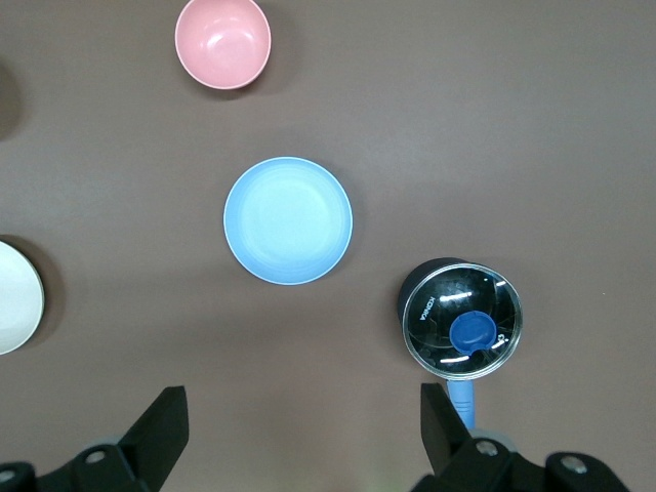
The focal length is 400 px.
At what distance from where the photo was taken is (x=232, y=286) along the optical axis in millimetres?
656

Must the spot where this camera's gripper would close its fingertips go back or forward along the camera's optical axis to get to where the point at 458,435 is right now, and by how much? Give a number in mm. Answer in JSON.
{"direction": "back", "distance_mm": 50}

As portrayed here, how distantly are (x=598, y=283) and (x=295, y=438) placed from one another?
22.33 inches

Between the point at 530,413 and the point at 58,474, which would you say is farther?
the point at 530,413

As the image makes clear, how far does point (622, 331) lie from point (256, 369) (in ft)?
2.005

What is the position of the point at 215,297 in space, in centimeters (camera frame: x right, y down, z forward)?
(-19.1, 8.3, 65.9)

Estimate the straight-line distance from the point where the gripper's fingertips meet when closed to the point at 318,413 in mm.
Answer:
562

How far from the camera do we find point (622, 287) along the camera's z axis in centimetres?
63.8

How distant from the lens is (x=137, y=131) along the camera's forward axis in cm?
62.6

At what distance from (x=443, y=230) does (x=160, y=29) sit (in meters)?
0.540

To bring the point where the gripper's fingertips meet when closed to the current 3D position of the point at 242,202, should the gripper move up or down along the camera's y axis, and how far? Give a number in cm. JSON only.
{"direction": "up", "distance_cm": 13.0}

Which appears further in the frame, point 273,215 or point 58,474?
point 273,215

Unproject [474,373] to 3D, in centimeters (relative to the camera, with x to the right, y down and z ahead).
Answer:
(21.5, 18.9, 59.1)

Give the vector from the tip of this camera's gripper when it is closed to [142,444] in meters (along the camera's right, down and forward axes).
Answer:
(-0.044, -0.002, -0.049)

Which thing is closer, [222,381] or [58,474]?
[58,474]

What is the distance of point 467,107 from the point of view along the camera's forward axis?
60.9 cm

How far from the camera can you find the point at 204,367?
0.674 metres

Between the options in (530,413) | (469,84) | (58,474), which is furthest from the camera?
(530,413)

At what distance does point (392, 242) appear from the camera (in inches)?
25.20

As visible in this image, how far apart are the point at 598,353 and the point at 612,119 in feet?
1.235

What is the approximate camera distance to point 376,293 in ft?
2.137

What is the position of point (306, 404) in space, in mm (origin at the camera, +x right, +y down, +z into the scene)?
(-40, 269, 678)

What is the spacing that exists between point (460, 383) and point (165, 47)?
0.696 metres

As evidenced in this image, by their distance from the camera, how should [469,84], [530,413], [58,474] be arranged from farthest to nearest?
[530,413], [469,84], [58,474]

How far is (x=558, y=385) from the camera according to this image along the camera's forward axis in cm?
66.3

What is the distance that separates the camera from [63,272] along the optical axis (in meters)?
0.657

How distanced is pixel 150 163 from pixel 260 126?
18.8cm
